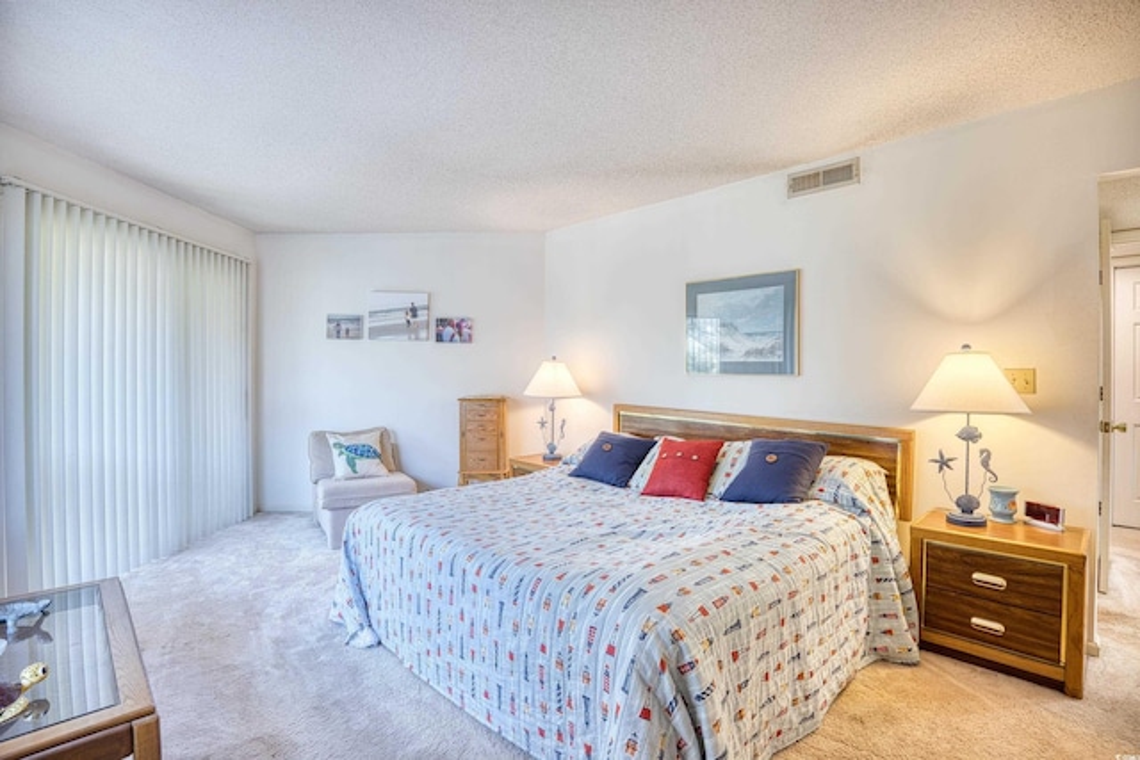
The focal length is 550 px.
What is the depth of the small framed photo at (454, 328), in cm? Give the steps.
Edges: (434, 330), (473, 330)
Physical span ≈ 35.5 cm
Span in the image = 473 - 434 = 39 px
Distance from the camera = focal length * physical span / span in the image = 550 * 35.5 / 39 = 500.6 cm
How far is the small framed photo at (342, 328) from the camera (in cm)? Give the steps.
Edges: (326, 326), (364, 326)
Physical span ≈ 34.6 cm
Span in the image = 364 - 326 = 38 px
Distance from the camera = focal length * physical span / span in the image = 550 * 34.6 / 38 = 500.8 cm
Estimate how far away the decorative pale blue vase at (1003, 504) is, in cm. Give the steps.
Edges: (1003, 485), (1003, 523)
Physical span ≈ 17.3 cm
Span in the image = 523 - 485 = 38 px
Distance from the camera = focal length * physical span / span in the image = 550 * 17.3 / 38 = 250.4 cm
